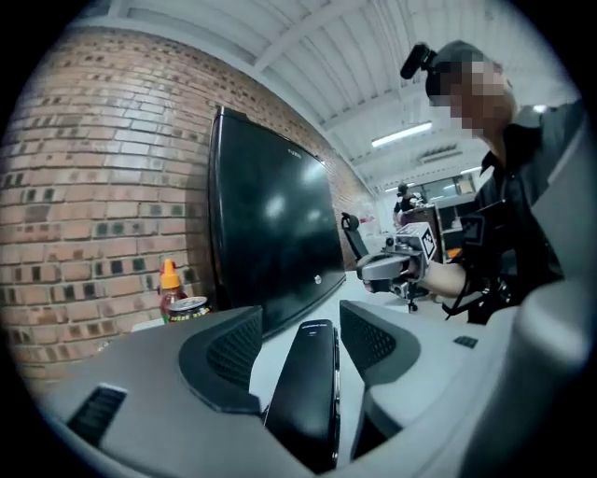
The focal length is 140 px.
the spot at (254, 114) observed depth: 79 cm
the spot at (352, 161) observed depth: 340 cm
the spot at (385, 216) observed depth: 393 cm
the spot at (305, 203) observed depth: 36 cm
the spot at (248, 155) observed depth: 25 cm
